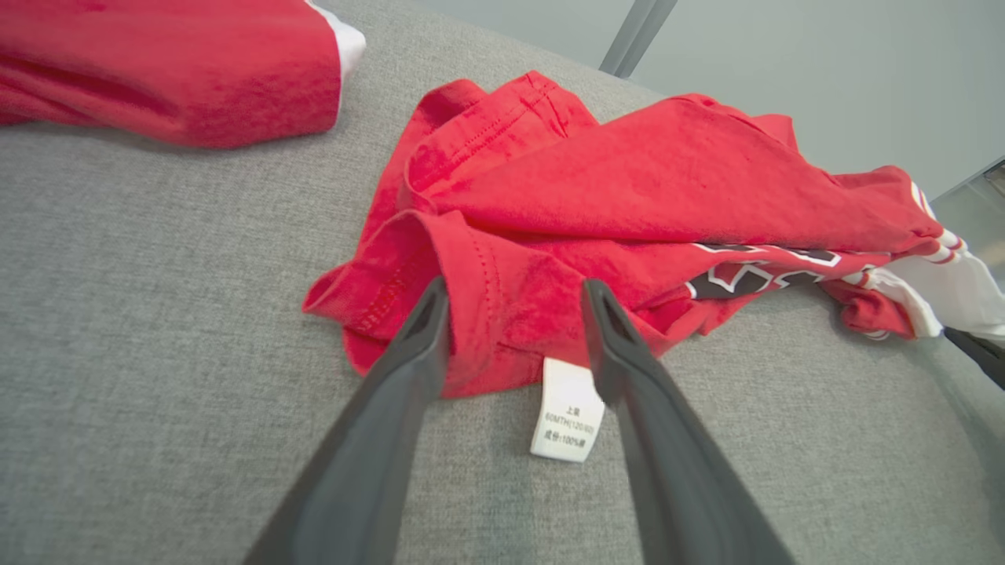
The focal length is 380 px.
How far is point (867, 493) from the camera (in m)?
0.17
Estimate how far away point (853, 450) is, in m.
0.18
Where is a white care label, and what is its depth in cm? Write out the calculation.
Location: (569, 420)
Edges: (562, 460), (577, 365)
Apparent size = √((577 - 562)² + (460 - 365)²) = 96 px
Actual size ≈ 3.1 cm
Distance = focal length × actual size / apparent size = 380 × 3.1 / 96 = 12.3 cm
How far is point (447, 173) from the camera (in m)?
0.15
